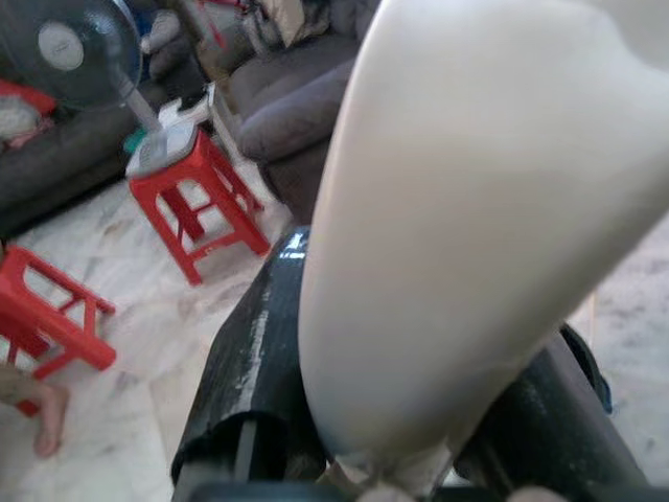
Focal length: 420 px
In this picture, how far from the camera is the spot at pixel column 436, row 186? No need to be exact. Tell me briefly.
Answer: About 7 centimeters from the camera.
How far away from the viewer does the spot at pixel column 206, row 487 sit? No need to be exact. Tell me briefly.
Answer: The depth is 7 centimeters.
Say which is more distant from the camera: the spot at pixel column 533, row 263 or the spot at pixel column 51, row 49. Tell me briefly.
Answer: The spot at pixel column 51, row 49.
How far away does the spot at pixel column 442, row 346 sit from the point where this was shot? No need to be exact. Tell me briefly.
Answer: Roughly 7 centimeters from the viewpoint.
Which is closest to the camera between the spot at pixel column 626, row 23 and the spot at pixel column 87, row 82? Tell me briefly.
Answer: The spot at pixel column 626, row 23.
